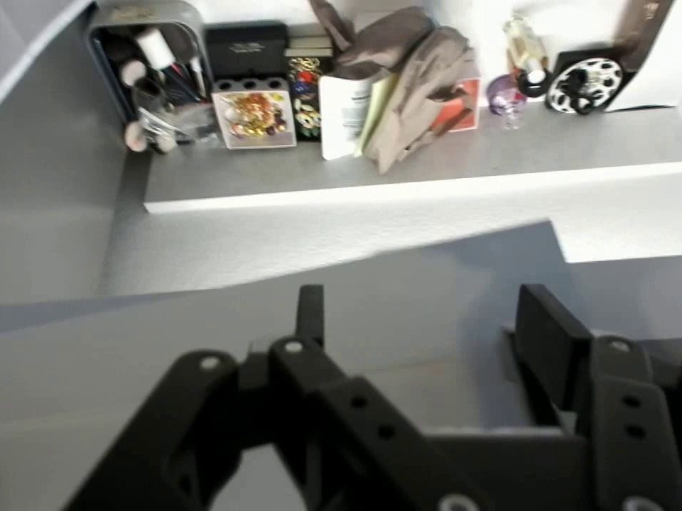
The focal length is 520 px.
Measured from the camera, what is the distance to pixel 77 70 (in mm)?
671

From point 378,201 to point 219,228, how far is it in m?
0.245

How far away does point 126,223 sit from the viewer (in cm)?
76.2

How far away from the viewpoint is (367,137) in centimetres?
72.4

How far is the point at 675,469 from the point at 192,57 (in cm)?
74.9

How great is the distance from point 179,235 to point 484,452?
74.2 centimetres

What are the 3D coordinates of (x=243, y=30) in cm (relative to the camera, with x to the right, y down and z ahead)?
(-13.5, -31.1, 71.8)

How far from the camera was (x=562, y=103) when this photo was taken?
2.700 feet

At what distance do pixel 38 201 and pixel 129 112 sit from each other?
0.290 metres

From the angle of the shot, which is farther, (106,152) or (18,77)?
(106,152)

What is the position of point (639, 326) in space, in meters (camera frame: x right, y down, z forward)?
(0.183, 0.044, 0.326)

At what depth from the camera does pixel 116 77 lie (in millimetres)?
733

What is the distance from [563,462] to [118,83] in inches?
31.25

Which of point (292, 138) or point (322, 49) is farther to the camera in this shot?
point (292, 138)

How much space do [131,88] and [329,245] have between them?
1.216 ft

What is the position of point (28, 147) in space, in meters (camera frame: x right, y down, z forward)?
(-0.324, -0.112, 0.532)

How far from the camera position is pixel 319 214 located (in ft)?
2.593

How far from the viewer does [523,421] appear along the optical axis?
265 mm

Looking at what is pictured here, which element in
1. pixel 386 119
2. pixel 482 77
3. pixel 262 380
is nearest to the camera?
pixel 262 380

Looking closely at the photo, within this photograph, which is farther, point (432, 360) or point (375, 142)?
point (375, 142)

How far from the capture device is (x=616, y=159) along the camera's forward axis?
31.09 inches

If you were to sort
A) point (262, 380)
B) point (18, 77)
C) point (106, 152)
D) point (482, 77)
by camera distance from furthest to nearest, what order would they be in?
point (482, 77), point (106, 152), point (18, 77), point (262, 380)

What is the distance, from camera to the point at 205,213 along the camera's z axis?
0.802 m
